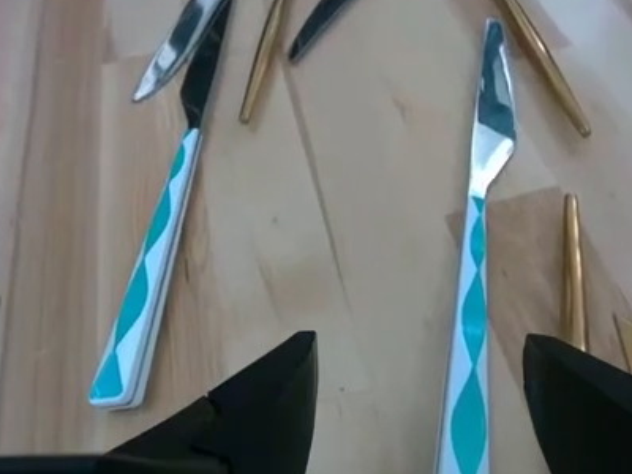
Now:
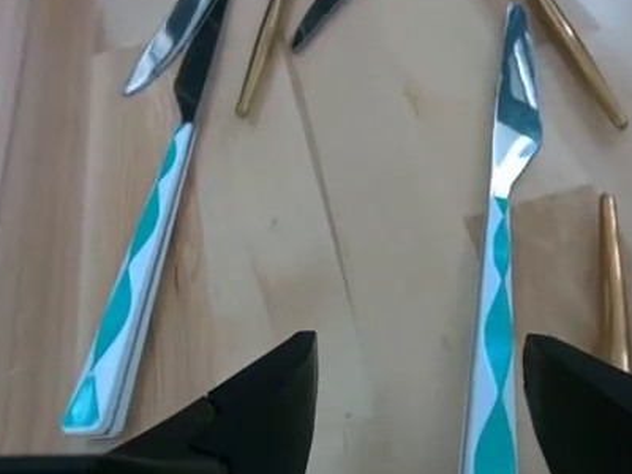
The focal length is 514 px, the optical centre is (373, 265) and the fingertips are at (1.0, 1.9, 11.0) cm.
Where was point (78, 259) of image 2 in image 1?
[96, 254]
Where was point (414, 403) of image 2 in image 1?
[400, 379]
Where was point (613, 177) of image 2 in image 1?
[577, 180]
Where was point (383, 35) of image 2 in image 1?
[373, 48]
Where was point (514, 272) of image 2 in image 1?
[488, 263]
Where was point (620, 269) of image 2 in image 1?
[580, 261]
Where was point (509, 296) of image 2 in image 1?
[484, 283]
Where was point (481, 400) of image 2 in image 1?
[457, 374]
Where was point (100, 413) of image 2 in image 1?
[123, 385]
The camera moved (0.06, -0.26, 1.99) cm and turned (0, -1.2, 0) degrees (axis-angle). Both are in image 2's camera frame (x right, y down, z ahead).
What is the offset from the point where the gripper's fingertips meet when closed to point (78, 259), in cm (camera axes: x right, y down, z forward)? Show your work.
Match in image 1: (96, 254)
Lens distortion: small
Without the rotation = (96, 254) rotated by (0, 1.2, 0) degrees = (110, 254)
Shift in x = 110 − 78 = 32 px
Pixels from centre = 110 − 373 = -263 px
Depth = (focal length × move right − pixels from centre × move ahead) ÷ shift = (514 × 0.06 − (-263) × 1.99) ÷ 32 = (30.84 − (-523.37)) ÷ 32 = 554.21 ÷ 32 = 17.3 cm
Right of the camera = (x − centre x) × depth ÷ focal length = (78 − 373) × 17.3 ÷ 514 = -9.9 cm
Down from the camera = (y − centre y) × depth ÷ focal length = (259 − 265) × 17.3 ÷ 514 = -0.2 cm
Offset = (right, down, depth) − fingertips = (-9.9, -0.2, 17.3) − (1.0, 1.9, 11.0) = (-10.9, -2.1, 6.3) cm
Between the fingers? no
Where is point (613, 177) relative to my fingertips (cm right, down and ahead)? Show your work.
Match in image 1: (577, 180)
Lens distortion: small
Without the rotation = (577, 180) rotated by (0, 1.2, 0) degrees = (590, 179)
Shift in x = 590 − 613 = -23 px
Pixels from centre = 590 − 373 = 217 px
Depth = (focal length × move right − pixels from centre × move ahead) ÷ shift = (514 × 0.06 − 217 × 1.99) ÷ (-23) = (30.84 − 431.83) ÷ (-23) = -400.99 ÷ (-23) = 17.4 cm
Right of the camera = (x − centre x) × depth ÷ focal length = (613 − 373) × 17.4 ÷ 514 = 8.1 cm
Down from the camera = (y − centre y) × depth ÷ focal length = (177 − 265) × 17.4 ÷ 514 = -3.0 cm
Offset = (right, down, depth) − fingertips = (8.1, -3.0, 17.4) − (1.0, 1.9, 11.0) = (7.1, -4.9, 6.4) cm
Between the fingers? no
